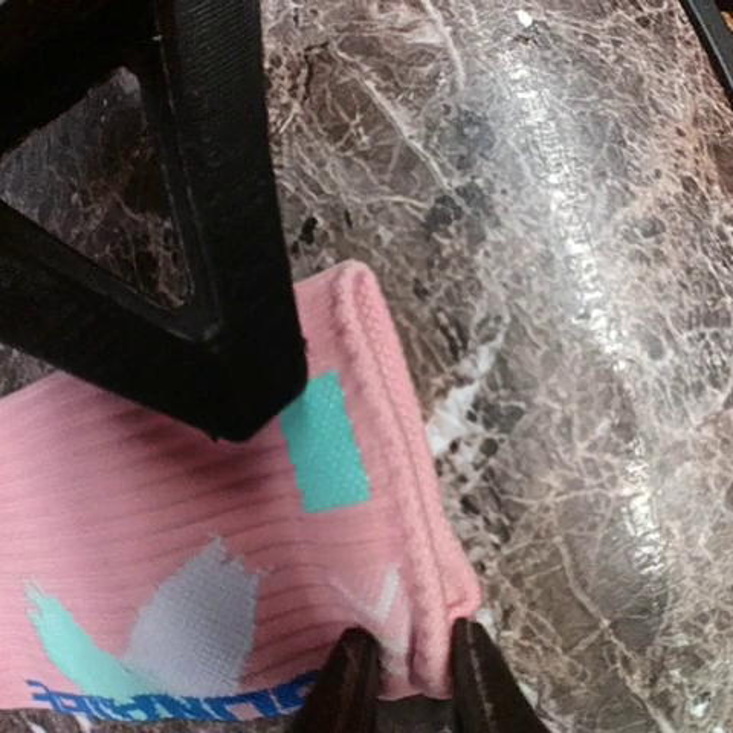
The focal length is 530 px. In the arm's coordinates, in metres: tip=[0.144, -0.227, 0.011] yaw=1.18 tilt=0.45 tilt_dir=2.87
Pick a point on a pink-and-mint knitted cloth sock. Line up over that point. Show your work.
Pink-and-mint knitted cloth sock: pixel (132, 568)
Spot straight below the gripper: (415, 646)
Error right in the picture ≈ -0.058 m
Error up in the picture ≈ 0.014 m
Picture right, in the arm's axes = (cos(yaw), sin(yaw)) = (cos(1.18), sin(1.18)) = (0.381, 0.925)
Picture up, in the arm's axes = (-sin(yaw), cos(yaw)) = (-0.925, 0.381)
Move = error right * picture right + error up * picture up = -0.058 * (0.381, 0.925) + 0.014 * (-0.925, 0.381) = (-0.035, -0.048) m
New position = tip + move = (0.144, -0.227) + (-0.035, -0.048) = (0.109, -0.275) m
Length of the move = sqrt((-0.035)^2 + (-0.048)^2) = 0.059 m
Lined up before moving (within 0.02 m)? 0.059 >= 0.02, so no
